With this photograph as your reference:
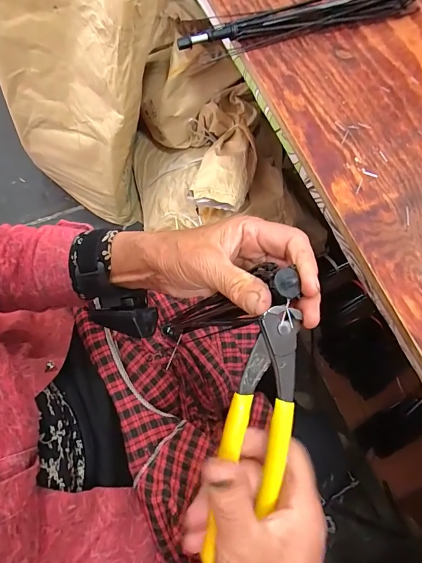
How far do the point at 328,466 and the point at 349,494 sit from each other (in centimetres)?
9.8

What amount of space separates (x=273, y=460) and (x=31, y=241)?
276 mm

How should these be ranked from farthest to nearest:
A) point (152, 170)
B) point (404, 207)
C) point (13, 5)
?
point (152, 170) > point (13, 5) > point (404, 207)

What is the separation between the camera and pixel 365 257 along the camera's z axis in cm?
37.4

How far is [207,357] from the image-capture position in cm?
51.9

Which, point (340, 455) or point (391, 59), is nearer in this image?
point (391, 59)

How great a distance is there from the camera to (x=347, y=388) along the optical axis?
1071 mm

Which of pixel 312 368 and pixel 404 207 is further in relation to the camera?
pixel 312 368

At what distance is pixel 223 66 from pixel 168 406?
0.692 meters

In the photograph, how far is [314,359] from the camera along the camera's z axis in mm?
1076

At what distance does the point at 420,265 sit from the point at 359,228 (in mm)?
71

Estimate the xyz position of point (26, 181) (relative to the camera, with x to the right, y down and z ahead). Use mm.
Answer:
(-665, -358, 1242)

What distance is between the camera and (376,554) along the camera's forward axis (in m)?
0.977

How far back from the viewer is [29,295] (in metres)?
0.336

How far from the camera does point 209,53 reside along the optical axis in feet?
2.383

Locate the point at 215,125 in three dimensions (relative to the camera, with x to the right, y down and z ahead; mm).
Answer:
(9, -352, 789)

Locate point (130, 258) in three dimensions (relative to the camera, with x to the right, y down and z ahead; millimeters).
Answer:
(-68, -19, 297)

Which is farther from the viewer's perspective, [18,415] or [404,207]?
[404,207]

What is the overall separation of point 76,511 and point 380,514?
98.5 centimetres

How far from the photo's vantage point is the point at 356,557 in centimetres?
99.0

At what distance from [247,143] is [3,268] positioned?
0.555m

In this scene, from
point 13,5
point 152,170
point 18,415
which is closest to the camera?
point 18,415

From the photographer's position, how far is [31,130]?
921 millimetres
